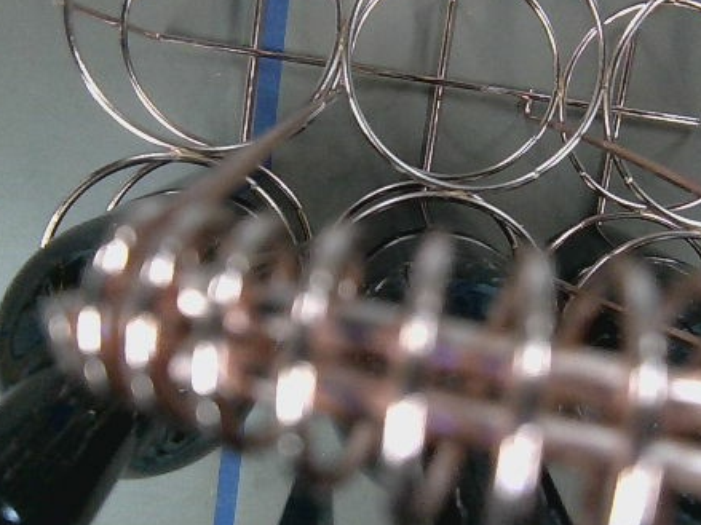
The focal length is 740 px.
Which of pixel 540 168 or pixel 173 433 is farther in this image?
pixel 540 168

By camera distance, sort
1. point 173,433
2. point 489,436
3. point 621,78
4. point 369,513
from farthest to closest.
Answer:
1. point 369,513
2. point 621,78
3. point 173,433
4. point 489,436

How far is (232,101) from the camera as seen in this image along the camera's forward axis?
0.350 metres

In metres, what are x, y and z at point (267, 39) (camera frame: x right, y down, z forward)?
(-0.038, -0.104, 0.344)

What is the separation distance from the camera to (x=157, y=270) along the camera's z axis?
0.107 meters

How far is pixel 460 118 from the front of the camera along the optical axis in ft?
1.144

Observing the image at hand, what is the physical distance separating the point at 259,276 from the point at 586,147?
272mm

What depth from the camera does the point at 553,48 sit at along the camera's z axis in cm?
32.8

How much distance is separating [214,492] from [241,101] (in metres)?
0.194

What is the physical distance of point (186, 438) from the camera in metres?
0.196

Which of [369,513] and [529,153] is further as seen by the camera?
[369,513]

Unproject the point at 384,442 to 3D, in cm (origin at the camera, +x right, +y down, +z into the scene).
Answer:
(0.6, 3.0, 12.4)

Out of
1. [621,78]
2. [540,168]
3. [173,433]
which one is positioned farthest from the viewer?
[621,78]

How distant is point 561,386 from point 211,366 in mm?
55

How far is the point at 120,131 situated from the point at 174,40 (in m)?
0.050

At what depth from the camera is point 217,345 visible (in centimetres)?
10.5

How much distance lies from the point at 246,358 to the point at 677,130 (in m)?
0.308

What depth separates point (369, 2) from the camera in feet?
1.092

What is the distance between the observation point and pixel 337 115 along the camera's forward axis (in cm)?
35.0

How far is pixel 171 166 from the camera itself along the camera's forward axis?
1.169 feet

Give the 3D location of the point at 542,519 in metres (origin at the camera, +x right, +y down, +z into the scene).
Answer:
(0.032, 0.043, 0.124)

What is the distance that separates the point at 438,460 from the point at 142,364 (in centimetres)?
5.9

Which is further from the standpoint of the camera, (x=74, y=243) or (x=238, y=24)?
(x=238, y=24)
